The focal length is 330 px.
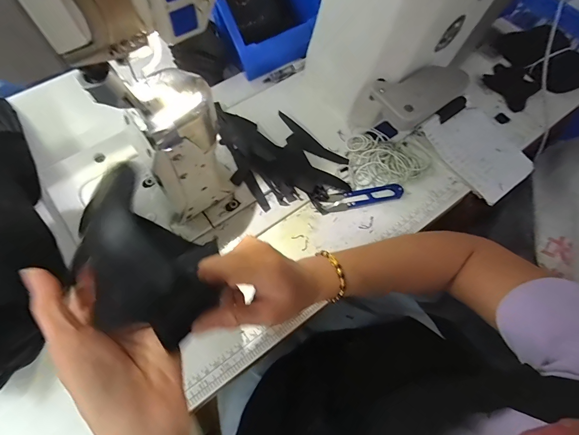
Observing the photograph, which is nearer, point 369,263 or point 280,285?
point 280,285

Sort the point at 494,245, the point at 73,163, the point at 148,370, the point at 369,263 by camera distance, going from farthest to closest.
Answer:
the point at 73,163 → the point at 494,245 → the point at 369,263 → the point at 148,370

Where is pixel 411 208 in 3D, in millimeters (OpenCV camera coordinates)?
(160, -12, 428)

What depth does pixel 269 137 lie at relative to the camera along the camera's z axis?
0.450 metres

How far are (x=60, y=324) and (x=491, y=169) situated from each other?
0.499m

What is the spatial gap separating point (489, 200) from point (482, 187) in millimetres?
19

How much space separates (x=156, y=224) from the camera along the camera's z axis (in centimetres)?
39.2

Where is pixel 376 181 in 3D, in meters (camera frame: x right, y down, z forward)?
(0.118, -0.049, 0.444)

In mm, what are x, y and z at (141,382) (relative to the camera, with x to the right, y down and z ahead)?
(-89, 99, 195)

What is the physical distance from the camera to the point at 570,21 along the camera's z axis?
918mm

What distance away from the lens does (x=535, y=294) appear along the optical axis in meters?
0.287

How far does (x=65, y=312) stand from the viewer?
0.655 ft

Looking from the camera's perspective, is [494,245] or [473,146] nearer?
[494,245]

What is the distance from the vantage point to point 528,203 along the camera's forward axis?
1.767ft

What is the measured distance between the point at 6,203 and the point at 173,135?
23.7 cm

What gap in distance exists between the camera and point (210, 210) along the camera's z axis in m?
0.403

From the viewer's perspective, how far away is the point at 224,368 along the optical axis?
13.58 inches

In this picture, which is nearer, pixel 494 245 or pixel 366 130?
pixel 494 245

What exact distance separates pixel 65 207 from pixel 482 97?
606 millimetres

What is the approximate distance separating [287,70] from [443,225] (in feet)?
1.307

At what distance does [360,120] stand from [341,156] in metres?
0.060

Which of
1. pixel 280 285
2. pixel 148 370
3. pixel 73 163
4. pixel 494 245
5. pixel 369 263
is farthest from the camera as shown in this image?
pixel 73 163

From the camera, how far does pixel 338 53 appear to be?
41.7 centimetres
